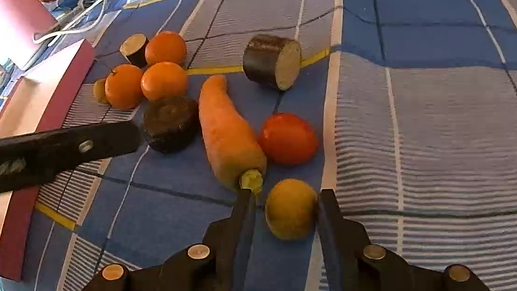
[request] Trimming the picture strip by strip from its top, does the carrot survive longer than the small yellow fruit at 292,200?
[reply] no
[request] Suppose the gripper picks items starting from the bottom of the frame and working up. Which of the small yellow fruit at 292,200 or the carrot does it pick first?
[reply] the small yellow fruit
